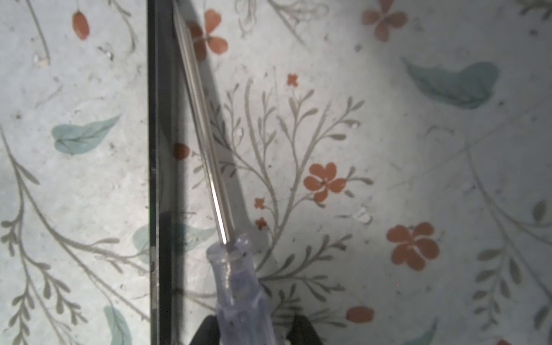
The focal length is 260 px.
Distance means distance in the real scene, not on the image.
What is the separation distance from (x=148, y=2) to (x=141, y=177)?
0.171 ft

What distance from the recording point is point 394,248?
91 millimetres

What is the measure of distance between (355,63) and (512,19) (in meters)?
0.04

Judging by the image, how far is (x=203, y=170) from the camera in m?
0.09

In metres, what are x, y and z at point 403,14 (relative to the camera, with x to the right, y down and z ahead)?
(0.037, -0.044, 0.083)

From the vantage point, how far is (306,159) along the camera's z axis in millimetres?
88

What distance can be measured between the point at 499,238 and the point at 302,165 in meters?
0.07

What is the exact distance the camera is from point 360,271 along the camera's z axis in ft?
0.30

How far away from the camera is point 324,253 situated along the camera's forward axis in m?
0.09

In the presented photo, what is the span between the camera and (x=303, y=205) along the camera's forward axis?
0.09m

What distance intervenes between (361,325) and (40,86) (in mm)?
137

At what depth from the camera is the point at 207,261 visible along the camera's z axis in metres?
0.09

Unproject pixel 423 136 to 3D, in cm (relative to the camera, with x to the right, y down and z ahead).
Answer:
(4.6, -1.0, 8.7)

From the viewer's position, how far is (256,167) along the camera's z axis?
0.09 m

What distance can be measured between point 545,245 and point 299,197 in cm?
8.0

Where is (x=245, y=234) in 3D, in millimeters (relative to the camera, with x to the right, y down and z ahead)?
(-11, 20, 91)

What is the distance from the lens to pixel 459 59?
84 millimetres

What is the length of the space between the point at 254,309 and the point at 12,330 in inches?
4.01
